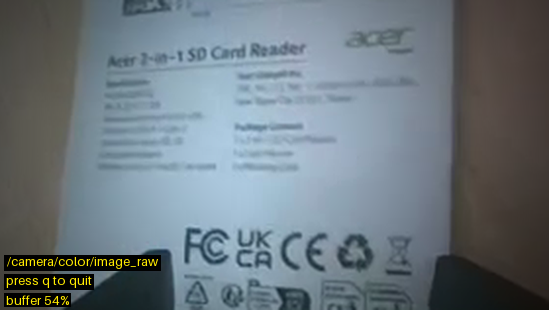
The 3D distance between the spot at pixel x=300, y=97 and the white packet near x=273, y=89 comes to 6 millimeters.
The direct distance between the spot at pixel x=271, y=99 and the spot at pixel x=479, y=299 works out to 56 millimeters.
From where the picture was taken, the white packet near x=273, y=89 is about 126 millimeters away.
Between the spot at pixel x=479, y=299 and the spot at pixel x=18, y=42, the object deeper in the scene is the spot at pixel x=18, y=42.
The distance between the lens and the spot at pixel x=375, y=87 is 119 millimeters.
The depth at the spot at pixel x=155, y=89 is 136 millimeters.
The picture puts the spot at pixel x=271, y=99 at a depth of 125 millimeters.
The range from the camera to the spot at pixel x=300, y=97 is 123 millimeters.
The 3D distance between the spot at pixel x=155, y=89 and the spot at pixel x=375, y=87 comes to 47 millimeters.
